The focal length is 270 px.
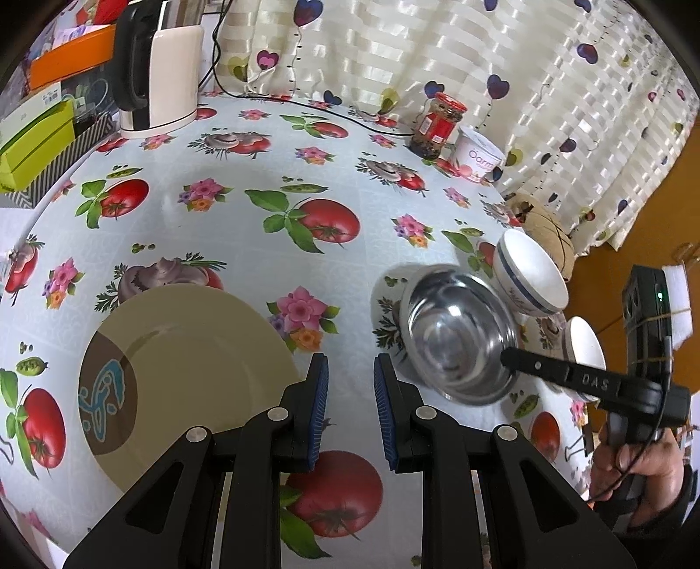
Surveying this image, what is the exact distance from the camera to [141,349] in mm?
133

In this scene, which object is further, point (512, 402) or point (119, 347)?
point (512, 402)

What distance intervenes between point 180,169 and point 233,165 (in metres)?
0.070

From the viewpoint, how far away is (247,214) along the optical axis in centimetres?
24.8

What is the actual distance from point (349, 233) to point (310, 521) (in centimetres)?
25.9

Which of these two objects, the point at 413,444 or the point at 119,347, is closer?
the point at 413,444

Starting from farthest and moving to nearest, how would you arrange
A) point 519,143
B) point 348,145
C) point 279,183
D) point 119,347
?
1. point 519,143
2. point 348,145
3. point 279,183
4. point 119,347

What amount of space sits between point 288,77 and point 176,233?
43.3 centimetres

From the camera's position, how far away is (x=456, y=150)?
0.462m

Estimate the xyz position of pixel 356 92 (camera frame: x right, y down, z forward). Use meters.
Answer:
(0.019, -0.431, 0.459)

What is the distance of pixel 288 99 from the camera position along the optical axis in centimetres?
45.6

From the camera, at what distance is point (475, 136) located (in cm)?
44.9

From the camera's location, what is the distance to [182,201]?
23.1 centimetres

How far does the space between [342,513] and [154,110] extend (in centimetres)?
51.5

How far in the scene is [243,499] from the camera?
0.044 meters

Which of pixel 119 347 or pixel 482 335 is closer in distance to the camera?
pixel 119 347

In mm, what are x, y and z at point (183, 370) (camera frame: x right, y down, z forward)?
(-103, 48, 141)

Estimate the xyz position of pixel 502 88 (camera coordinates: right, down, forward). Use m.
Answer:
(0.356, -0.474, 0.405)

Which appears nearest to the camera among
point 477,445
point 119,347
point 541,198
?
point 477,445

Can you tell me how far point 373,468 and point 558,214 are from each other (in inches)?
41.06

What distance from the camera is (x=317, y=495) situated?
0.465 ft

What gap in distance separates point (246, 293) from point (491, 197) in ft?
1.667

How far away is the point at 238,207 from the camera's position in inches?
9.83
